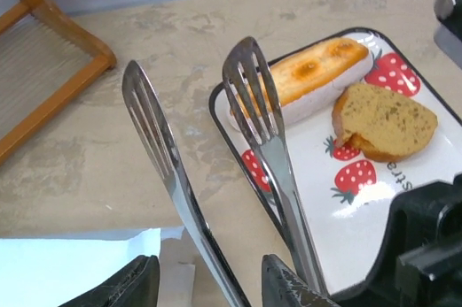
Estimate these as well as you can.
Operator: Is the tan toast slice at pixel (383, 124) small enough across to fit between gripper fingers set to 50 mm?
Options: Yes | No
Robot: No
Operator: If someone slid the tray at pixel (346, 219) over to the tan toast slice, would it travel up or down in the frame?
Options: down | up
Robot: up
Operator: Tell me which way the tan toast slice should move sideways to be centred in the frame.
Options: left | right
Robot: left
